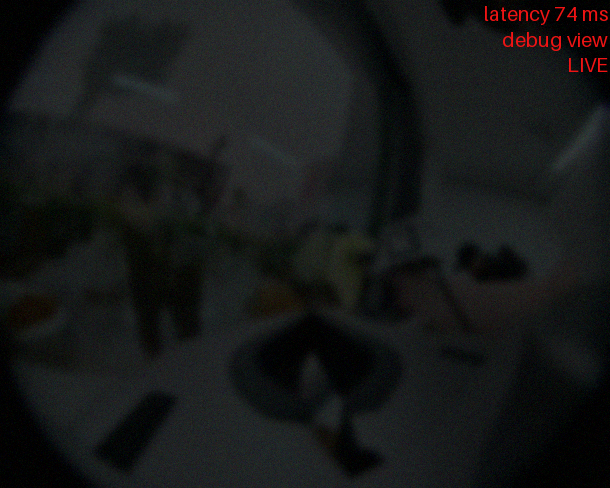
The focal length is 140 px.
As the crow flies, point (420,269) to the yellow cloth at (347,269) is 15.9 centimetres.
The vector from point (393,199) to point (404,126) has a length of 55.9 centimetres.
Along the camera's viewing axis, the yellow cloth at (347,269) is 33.1 centimetres out.
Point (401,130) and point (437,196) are 99.3 centimetres apart.
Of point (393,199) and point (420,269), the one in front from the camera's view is point (420,269).
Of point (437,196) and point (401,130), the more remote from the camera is point (437,196).
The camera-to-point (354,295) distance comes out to 30.2 centimetres.
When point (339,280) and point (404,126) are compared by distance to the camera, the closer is point (339,280).
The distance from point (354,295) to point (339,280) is 4.8 centimetres.
